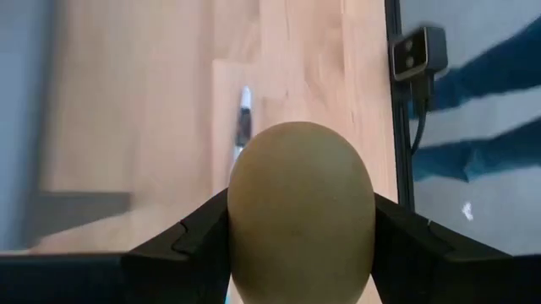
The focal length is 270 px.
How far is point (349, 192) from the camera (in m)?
0.078
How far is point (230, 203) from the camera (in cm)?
8.7
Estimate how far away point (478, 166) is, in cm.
79.0
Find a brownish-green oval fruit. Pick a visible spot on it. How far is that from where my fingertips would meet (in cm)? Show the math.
Where the fingertips would meet: at (298, 202), depth ≈ 11.0 cm
Brownish-green oval fruit: at (301, 206), depth ≈ 7.5 cm
Forward = object depth - fingertip depth = 7.5 - 11.0 = -3.5 cm
Right of the fingertips ≈ -0.2 cm
Down from the fingertips ≈ -0.5 cm
Total distance = √(forward² + right² + down²) = √((-3.5)² + (-0.2)² + (-0.5)²) = 3.5 cm
